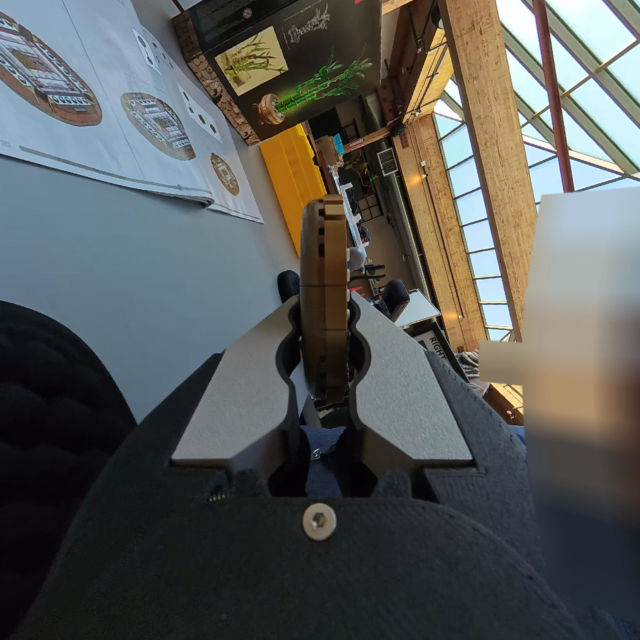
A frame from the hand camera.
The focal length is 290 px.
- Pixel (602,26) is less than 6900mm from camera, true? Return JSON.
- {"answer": true}
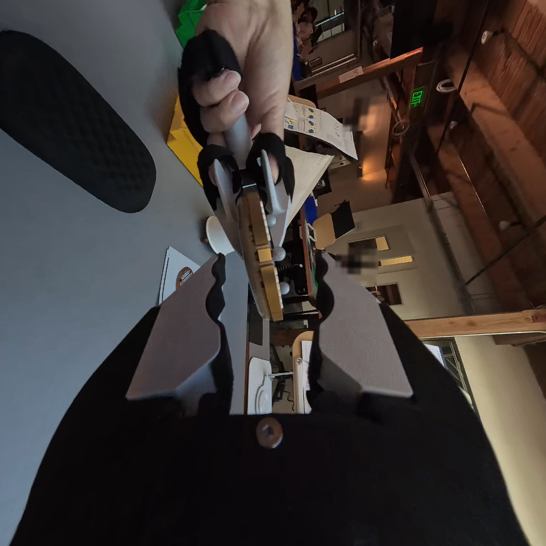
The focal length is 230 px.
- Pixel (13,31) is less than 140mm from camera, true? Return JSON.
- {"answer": false}
